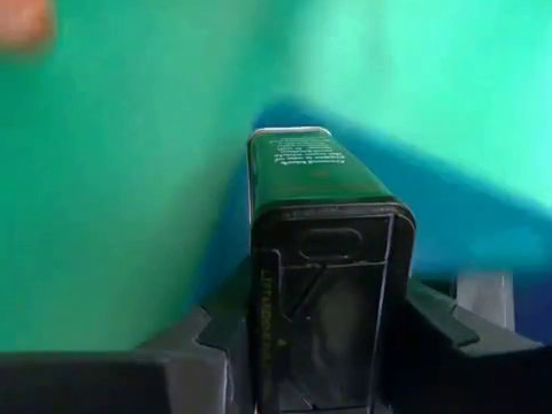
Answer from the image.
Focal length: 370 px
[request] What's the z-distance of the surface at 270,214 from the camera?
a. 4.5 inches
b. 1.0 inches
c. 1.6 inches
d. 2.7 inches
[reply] d
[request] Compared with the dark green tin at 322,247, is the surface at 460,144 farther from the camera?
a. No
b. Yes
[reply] b
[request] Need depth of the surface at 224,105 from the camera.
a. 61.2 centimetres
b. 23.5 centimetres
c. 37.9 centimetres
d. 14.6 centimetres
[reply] b
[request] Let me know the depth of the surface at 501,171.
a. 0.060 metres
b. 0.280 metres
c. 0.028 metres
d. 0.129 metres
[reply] b
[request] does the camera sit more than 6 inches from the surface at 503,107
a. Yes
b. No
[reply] a
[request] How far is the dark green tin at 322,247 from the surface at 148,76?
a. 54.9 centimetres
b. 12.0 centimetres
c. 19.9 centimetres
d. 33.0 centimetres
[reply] c
